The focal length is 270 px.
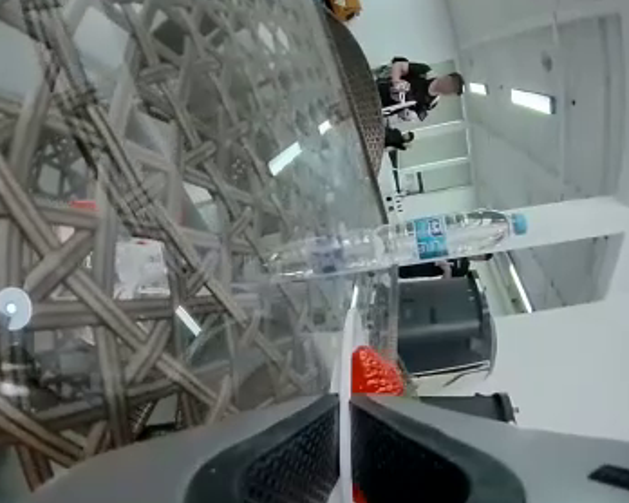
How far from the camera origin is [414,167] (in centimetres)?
566.6

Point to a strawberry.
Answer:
(376, 371)

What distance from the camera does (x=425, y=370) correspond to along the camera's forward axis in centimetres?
143.2

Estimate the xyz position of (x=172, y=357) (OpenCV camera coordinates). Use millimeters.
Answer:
(-50, 37, 87)

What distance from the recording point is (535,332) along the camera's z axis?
5.504 ft

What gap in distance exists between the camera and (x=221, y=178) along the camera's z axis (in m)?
0.130

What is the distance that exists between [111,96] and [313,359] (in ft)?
0.591

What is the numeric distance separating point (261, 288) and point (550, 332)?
2.444m

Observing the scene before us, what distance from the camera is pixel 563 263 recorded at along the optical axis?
2528mm

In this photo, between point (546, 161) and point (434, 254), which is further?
point (546, 161)

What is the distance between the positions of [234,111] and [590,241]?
3.293m

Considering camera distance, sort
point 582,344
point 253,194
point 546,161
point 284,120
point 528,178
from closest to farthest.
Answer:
point 253,194 → point 284,120 → point 582,344 → point 546,161 → point 528,178

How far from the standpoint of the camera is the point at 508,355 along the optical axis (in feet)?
5.423

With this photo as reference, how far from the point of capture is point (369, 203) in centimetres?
42.6

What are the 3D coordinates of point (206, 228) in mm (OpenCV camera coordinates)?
(-47, -10, 115)

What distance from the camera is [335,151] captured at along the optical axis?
0.312 m

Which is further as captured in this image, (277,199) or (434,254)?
(434,254)

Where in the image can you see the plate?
[344, 400]

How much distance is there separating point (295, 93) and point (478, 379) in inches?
72.76
